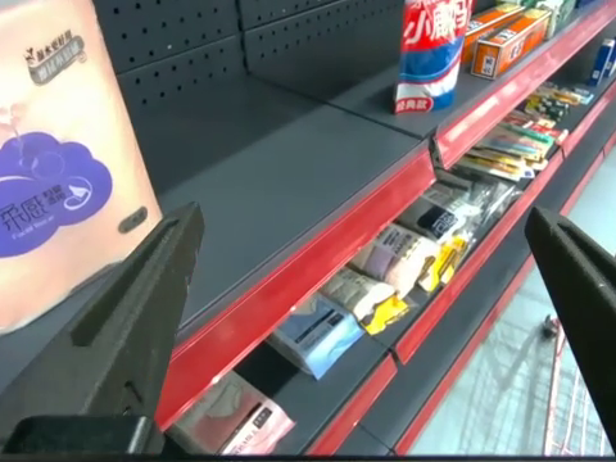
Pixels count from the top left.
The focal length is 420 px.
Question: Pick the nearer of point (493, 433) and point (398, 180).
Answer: point (398, 180)

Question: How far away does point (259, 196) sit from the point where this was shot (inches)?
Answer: approximately 15.4 inches

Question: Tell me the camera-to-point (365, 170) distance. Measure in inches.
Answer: approximately 16.1 inches

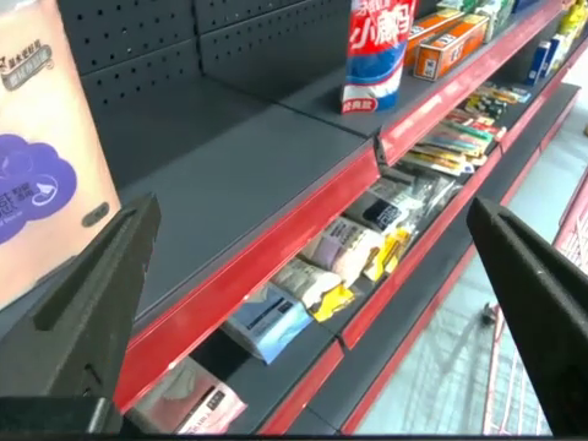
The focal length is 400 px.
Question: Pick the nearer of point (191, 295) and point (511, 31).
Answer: point (191, 295)

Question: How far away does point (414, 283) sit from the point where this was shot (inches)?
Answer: approximately 50.7 inches

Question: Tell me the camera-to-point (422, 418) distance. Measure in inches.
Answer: approximately 44.6 inches

